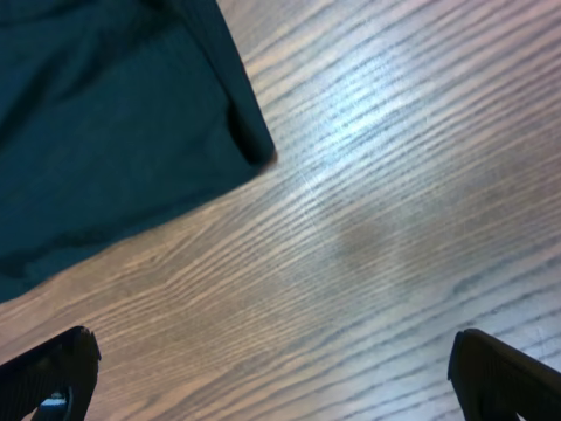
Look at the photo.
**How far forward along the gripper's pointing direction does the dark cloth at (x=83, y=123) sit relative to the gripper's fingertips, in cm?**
19.5

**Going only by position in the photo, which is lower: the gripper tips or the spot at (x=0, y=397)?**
the spot at (x=0, y=397)

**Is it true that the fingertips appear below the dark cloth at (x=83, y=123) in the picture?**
yes

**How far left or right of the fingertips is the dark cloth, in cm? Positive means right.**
-13.6

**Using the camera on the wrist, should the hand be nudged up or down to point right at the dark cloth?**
up

